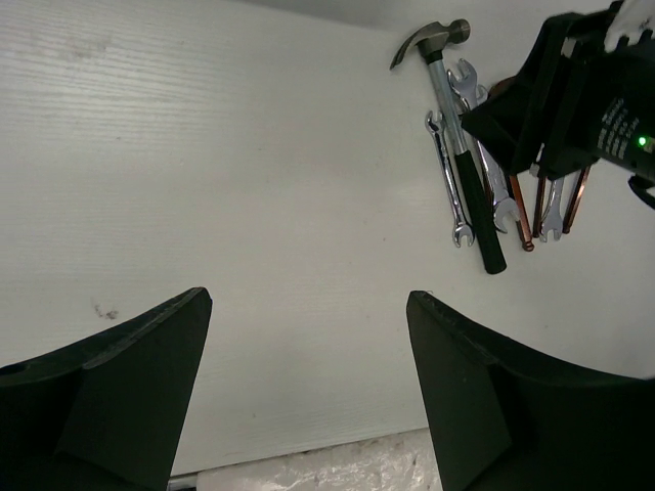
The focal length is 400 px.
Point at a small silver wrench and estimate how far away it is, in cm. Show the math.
Pixel: (463, 229)
Edges: (432, 111), (463, 236)
Apparent size = sqrt((463 - 432)**2 + (236 - 111)**2) = 129 px
Actual size ~ 12.3 cm
Depth = focal length * actual size / apparent size = 400 * 12.3 / 129 = 38.1 cm
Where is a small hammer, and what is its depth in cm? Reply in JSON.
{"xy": [435, 36], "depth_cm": 34.6}
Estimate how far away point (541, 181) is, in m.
0.421
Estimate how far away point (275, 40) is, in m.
0.316
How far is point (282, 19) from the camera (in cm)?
31.7
